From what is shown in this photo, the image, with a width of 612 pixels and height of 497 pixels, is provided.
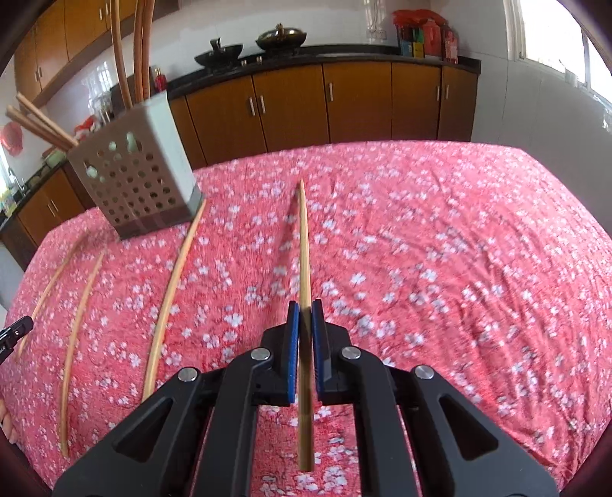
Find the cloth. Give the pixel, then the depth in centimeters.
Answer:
(459, 268), 16.3 centimeters

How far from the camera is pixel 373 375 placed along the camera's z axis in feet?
0.198

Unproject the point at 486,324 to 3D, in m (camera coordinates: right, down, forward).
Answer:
(0.128, 0.054, 0.125)

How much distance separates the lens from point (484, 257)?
16.5 cm

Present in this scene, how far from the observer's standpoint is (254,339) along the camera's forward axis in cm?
14.6

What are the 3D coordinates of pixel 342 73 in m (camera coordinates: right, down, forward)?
(0.204, -0.969, 1.038)

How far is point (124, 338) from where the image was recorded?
14.9 cm

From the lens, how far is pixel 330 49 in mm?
1307

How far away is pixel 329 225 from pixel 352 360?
0.159 metres

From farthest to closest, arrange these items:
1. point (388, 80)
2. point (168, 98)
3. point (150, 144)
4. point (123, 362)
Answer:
point (388, 80) > point (168, 98) > point (150, 144) > point (123, 362)

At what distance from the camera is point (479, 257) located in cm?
16.6

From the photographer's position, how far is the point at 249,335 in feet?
0.488

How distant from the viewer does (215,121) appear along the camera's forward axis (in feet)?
3.687

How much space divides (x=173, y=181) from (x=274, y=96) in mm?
1164

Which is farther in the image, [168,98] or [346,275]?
[168,98]

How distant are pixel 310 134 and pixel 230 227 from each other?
49.32 inches

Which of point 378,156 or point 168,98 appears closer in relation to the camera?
point 378,156

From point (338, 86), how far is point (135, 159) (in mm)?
1278

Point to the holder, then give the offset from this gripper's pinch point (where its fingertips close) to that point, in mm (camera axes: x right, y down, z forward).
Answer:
(142, 180), offset (-174, -109, 70)
